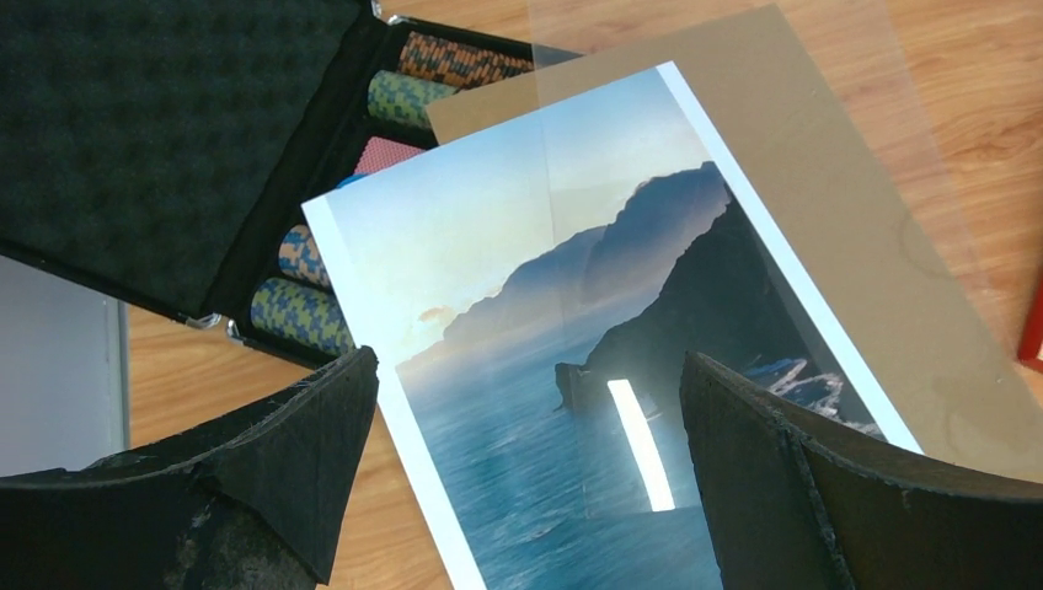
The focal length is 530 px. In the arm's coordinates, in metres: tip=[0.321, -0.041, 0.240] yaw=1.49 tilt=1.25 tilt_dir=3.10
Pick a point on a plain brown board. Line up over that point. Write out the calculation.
Plain brown board: at (961, 396)
Spot straight below the gripper: (557, 436)
Offset right in the picture ≈ 0.266 m
Offset up in the picture ≈ 0.030 m
Picture right, in the arm's axes = (cos(yaw), sin(yaw)) = (cos(1.49), sin(1.49)) = (0.081, 0.997)
Picture up, in the arm's axes = (-sin(yaw), cos(yaw)) = (-0.997, 0.081)
Move = offset right × picture right + offset up × picture up = 0.266 × (0.081, 0.997) + 0.030 × (-0.997, 0.081) = (-0.008, 0.268) m
Goal = tip + move = (0.321, -0.041) + (-0.008, 0.268) = (0.313, 0.227) m
Distance to move = √((-0.008)² + 0.268²) = 0.268 m
Lined up before the move (within 0.02 m)? 0.268 ≥ 0.02, so no
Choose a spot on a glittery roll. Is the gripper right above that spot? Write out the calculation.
Glittery roll: at (294, 312)
Spot straight below the gripper: (557, 436)
Offset right in the picture ≈ -0.176 m
Offset up in the picture ≈ 0.079 m
Picture right, in the arm's axes = (cos(yaw), sin(yaw)) = (cos(1.49), sin(1.49)) = (0.081, 0.997)
Picture up, in the arm's axes = (-sin(yaw), cos(yaw)) = (-0.997, 0.081)
Move = offset right × picture right + offset up × picture up = -0.176 × (0.081, 0.997) + 0.079 × (-0.997, 0.081) = (-0.093, -0.169) m
Goal = tip + move = (0.321, -0.041) + (-0.093, -0.169) = (0.228, -0.210) m
Distance to move = √((-0.093)² + (-0.169)²) = 0.193 m
Lined up (within 0.02 m)? 0.193 ≥ 0.02, so no
